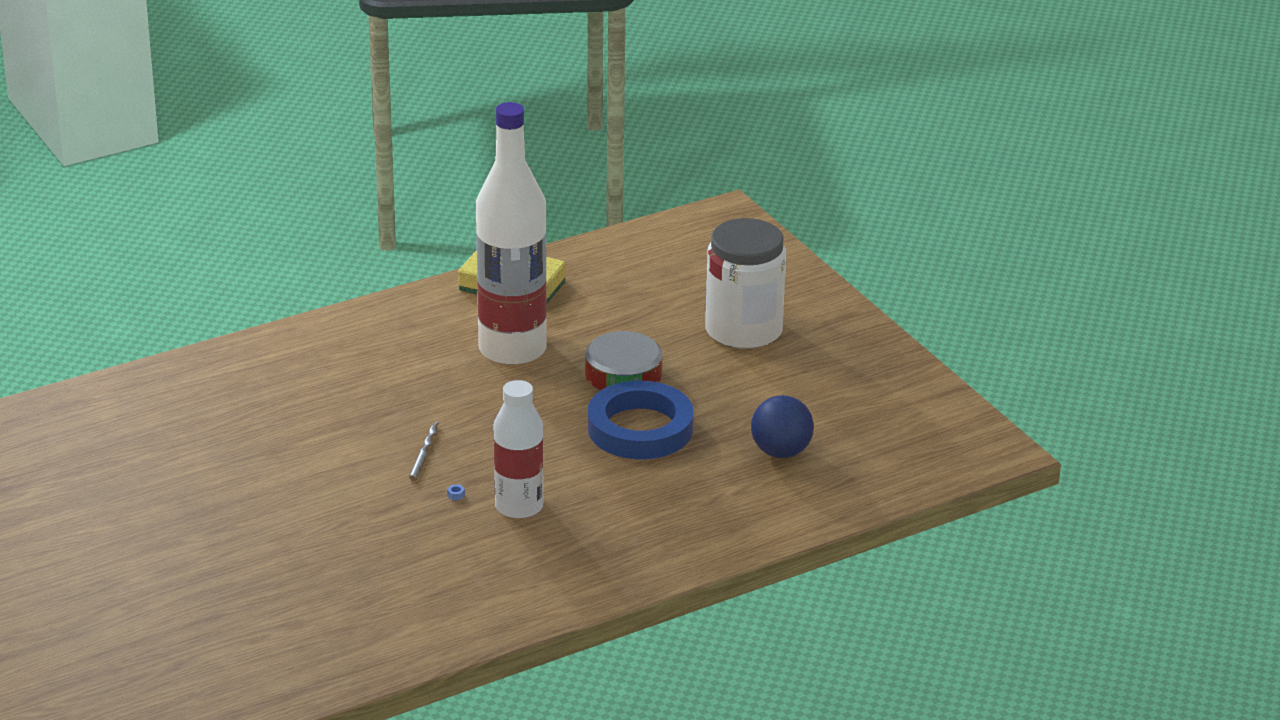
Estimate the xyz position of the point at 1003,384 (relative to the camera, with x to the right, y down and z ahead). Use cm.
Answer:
(56.7, 3.8, 465.2)

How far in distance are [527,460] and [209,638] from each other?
1.220 feet

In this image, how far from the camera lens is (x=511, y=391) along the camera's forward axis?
300.4 cm

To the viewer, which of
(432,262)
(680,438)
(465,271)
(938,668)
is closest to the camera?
(680,438)

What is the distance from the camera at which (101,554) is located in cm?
300.7

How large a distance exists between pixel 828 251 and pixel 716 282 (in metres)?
1.695

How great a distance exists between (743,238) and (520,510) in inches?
17.29

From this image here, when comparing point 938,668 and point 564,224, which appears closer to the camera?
point 938,668

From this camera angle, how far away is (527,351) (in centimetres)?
330.1

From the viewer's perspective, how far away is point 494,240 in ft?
10.566

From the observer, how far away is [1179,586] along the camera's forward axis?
4231 millimetres

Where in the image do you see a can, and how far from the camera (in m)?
(622,359), 3.252 m

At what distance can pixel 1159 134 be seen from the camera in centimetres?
532.4

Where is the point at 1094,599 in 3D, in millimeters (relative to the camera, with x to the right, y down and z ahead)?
(641, 338, 4204)

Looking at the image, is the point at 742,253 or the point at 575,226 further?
the point at 575,226

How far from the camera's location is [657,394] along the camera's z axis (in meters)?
3.220

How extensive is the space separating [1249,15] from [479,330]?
2.829m

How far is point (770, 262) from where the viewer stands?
3282 millimetres
